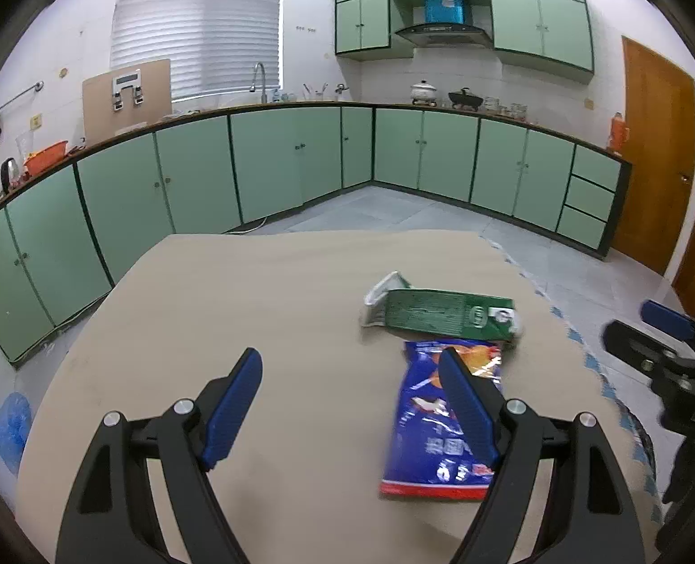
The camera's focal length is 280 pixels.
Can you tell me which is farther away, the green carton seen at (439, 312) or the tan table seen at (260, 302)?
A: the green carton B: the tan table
B: the tan table
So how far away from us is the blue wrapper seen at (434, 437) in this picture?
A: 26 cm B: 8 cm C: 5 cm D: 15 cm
D: 15 cm
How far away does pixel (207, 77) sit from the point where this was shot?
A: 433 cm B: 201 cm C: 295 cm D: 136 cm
D: 136 cm
